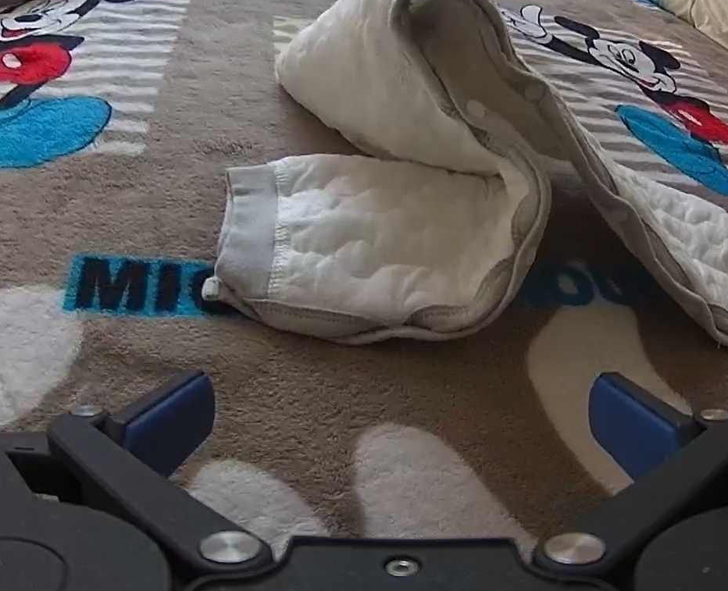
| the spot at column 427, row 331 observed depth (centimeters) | 23.5 |
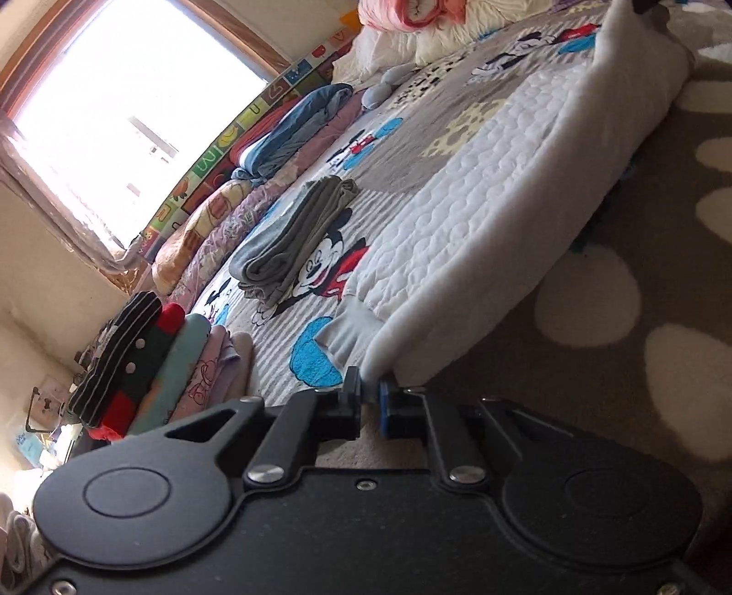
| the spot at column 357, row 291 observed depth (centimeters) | 31.6 |
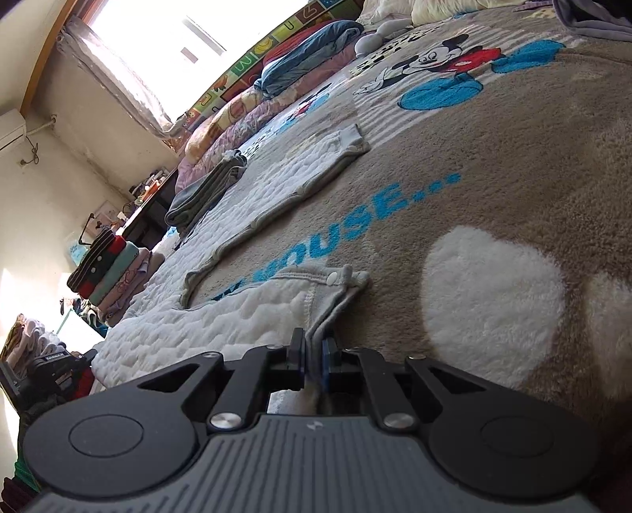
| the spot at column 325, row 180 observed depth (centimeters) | 27.2 |
